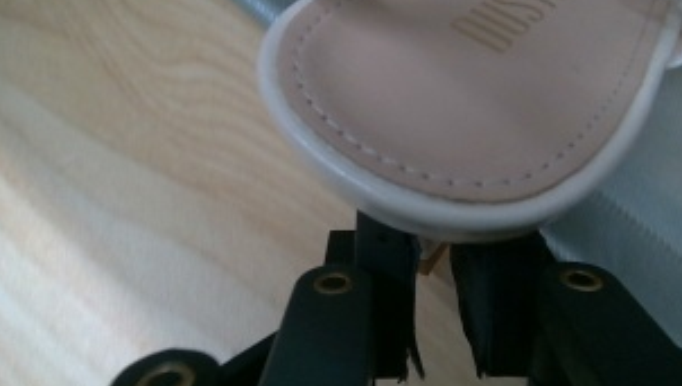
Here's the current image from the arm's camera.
Query: Note to self: check how much farther the surface at 281,195 is from the camera than the surface at 556,382.
A: 8.8 inches B: 5.2 inches C: 3.1 inches D: 1.9 inches
Result: C
Query: Along the viewing direction, how far away is the surface at 170,202?
A: 12.1 inches B: 25.0 inches C: 51.5 inches D: 5.9 inches
Result: D
Query: Judging from the image, how far is the surface at 66,258 from the surface at 556,382?
A: 5.3 inches B: 8.1 inches
Result: A
Query: In three-dimensional space, how far apart are the surface at 281,195 and the surface at 23,229?
A: 4.6 inches B: 7.0 inches C: 10.9 inches D: 3.0 inches
Result: D
